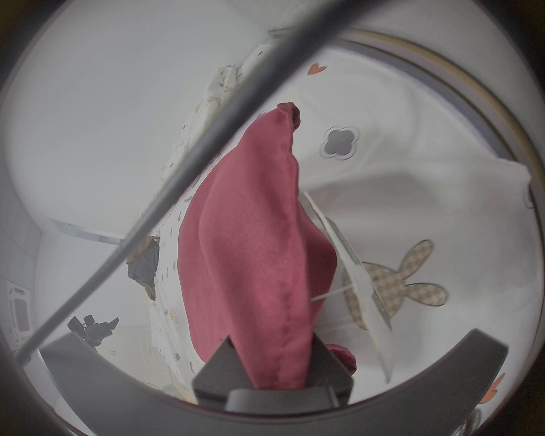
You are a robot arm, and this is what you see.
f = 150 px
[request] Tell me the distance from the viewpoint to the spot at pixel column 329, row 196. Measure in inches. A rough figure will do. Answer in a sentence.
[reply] The spot at pixel column 329, row 196 appears at a camera distance of 5 in.
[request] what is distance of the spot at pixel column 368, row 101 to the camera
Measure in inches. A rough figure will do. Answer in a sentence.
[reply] The spot at pixel column 368, row 101 sits 5 in from the camera.
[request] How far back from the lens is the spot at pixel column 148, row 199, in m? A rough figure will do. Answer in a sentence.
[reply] The camera sees the spot at pixel column 148, row 199 at a depth of 1.28 m.
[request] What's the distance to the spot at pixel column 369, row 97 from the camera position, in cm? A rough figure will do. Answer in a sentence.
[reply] The distance from the camera to the spot at pixel column 369, row 97 is 12 cm.
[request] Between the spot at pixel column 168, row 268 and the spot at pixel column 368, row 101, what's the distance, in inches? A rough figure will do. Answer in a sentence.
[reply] The spot at pixel column 168, row 268 and the spot at pixel column 368, row 101 sit about 31 in from each other.
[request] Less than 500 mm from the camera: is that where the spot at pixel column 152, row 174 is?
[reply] no
